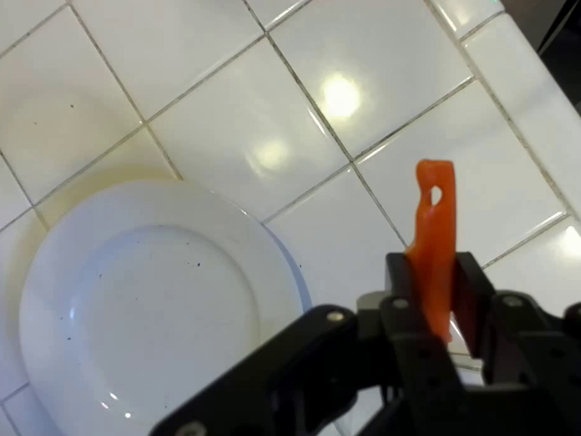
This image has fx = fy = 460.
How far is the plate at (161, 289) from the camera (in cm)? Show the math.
Real size ≈ 20.4 cm
Opposite edges: (35, 391), (243, 212)
Size in the image = √((243 − 35)² + (391 − 212)²) = 274 px
Depth = focal length × real size / size in the image = 460 × 20.4 / 274 = 34.2 cm
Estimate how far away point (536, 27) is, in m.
1.159
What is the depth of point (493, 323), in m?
0.124
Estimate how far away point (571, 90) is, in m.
0.766
